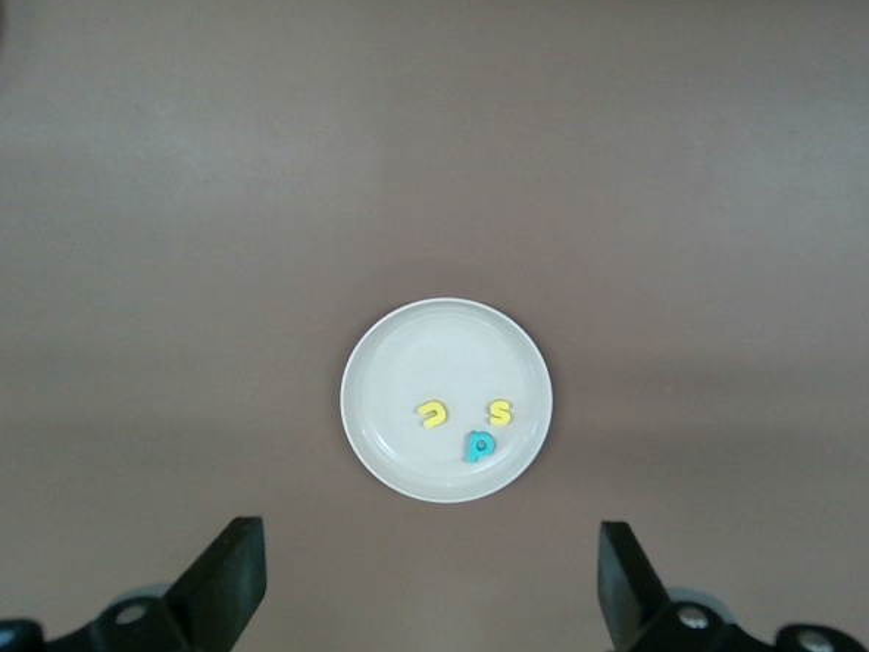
From the fingertips, how far forward (along the gripper axis) is the plate at (446, 390)?
[A] 38 centimeters
[B] 78 centimeters
[C] 158 centimeters
=> [A] 38 centimeters
